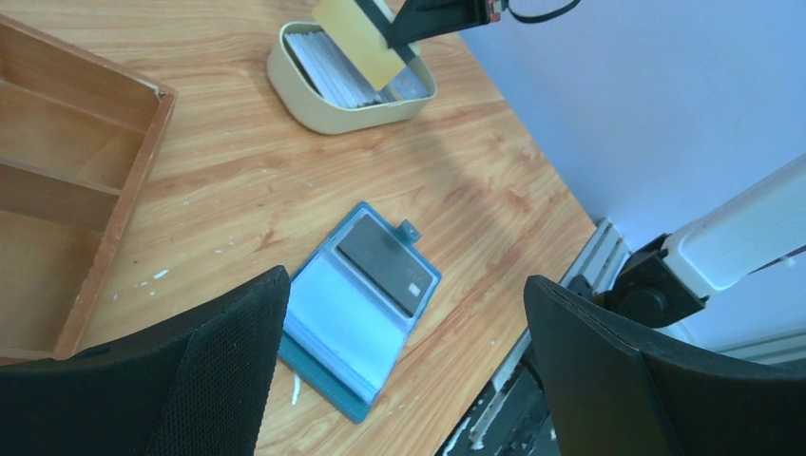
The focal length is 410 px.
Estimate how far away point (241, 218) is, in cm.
30.0
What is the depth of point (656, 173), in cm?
64.5
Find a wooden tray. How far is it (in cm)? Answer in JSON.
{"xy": [85, 111], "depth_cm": 26.2}
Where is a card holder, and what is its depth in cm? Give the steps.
Pixel: (365, 282)
Edges: (294, 274), (407, 336)
Span in pixels = sqrt((407 - 294)**2 + (336 - 274)**2) = 129 px
Real span ~ 10.2 cm
Depth = focal length * real span / span in pixels = 410 * 10.2 / 129 = 32.4 cm
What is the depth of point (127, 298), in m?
0.234
